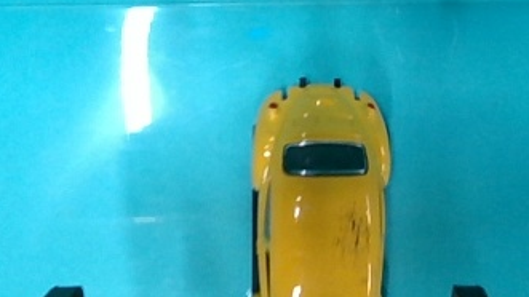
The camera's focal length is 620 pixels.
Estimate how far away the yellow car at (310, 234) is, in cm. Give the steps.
True size: about 3.9 cm
Endpoints: (254, 234), (384, 236)
Size in the image = sqrt((384 - 254)^2 + (236 - 234)^2) = 130 px
Distance = focal length * true size / size in the image = 620 * 3.9 / 130 = 18.6 cm
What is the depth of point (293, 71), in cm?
21.9
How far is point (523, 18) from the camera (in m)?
0.222
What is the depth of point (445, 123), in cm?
22.4
